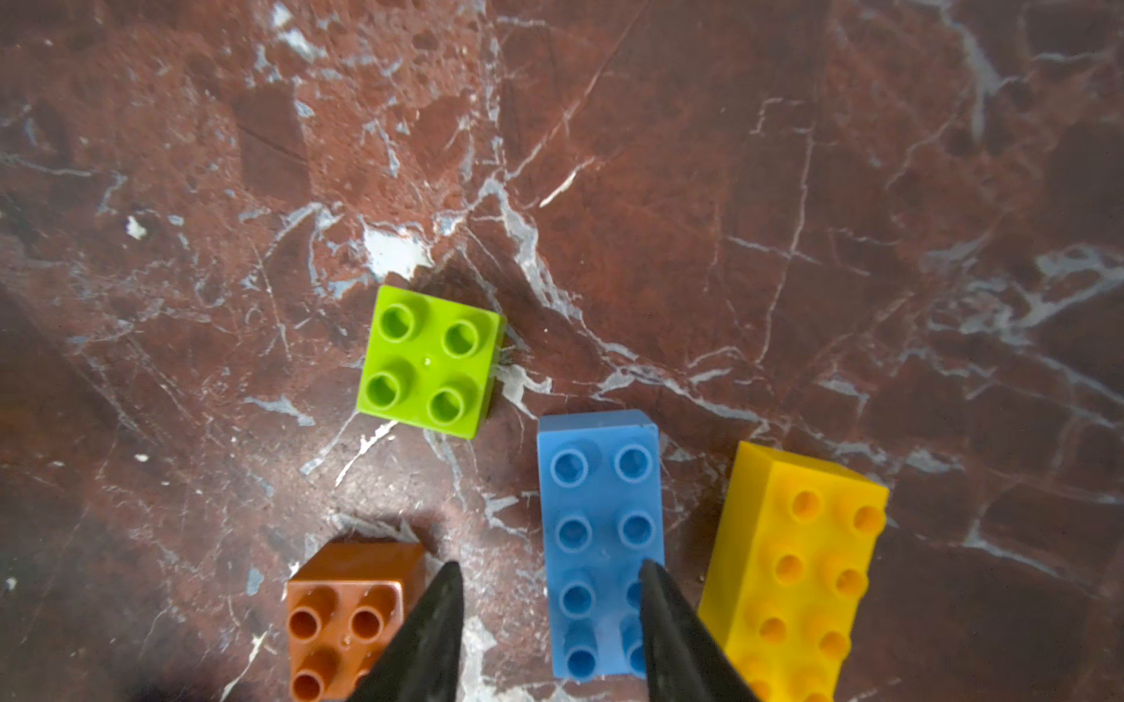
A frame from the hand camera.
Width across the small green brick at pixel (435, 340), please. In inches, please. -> Around 1.3 in across.
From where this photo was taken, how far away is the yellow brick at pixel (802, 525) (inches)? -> About 4.1 in.
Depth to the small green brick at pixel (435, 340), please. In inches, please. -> The small green brick at pixel (435, 340) sits about 4.0 in away.
